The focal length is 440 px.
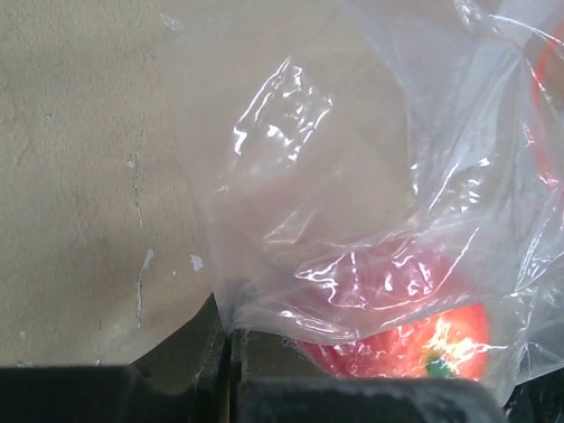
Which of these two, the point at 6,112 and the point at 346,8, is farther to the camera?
the point at 346,8

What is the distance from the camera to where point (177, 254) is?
6.81 inches

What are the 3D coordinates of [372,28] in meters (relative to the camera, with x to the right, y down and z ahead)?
(0.044, -0.091, 0.218)

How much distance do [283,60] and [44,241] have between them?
0.123m

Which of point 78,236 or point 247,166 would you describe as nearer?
point 78,236

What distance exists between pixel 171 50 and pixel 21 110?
0.201ft

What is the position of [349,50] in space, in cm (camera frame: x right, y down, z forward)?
(3.3, -7.8, 21.3)

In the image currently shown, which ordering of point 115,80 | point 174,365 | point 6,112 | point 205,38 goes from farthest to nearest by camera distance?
1. point 205,38
2. point 115,80
3. point 6,112
4. point 174,365

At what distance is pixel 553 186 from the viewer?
0.281 meters

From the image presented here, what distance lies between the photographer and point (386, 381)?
0.034m

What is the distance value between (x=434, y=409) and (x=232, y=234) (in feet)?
0.492

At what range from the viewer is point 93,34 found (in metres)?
0.149

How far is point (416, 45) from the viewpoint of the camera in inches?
9.15

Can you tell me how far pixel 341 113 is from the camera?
210mm

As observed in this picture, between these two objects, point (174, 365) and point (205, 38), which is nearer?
point (174, 365)

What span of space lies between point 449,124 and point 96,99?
0.606 feet

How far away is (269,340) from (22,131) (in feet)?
0.347

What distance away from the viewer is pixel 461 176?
0.820ft

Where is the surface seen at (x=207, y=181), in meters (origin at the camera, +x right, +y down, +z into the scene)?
(-0.031, -0.012, 0.177)

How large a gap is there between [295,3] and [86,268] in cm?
14.5

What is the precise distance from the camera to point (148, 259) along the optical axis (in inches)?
6.49

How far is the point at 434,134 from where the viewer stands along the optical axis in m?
0.240

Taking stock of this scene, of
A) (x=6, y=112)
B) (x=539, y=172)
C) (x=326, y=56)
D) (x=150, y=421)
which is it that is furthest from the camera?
(x=539, y=172)
